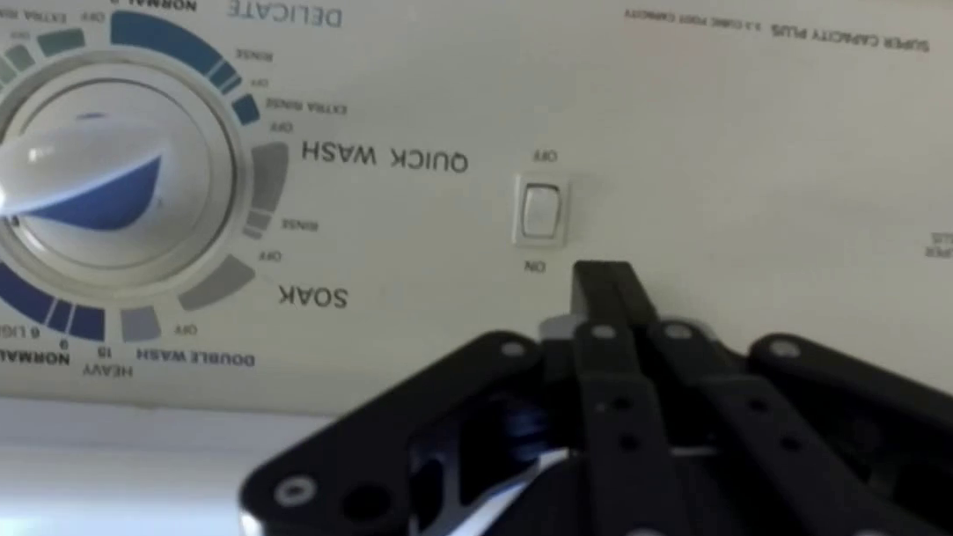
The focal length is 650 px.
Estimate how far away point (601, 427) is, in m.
0.091
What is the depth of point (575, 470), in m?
0.090
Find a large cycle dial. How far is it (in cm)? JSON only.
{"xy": [103, 175], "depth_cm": 15.1}
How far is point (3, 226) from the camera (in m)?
0.177
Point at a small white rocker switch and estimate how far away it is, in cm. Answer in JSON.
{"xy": [540, 209], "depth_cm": 18.7}
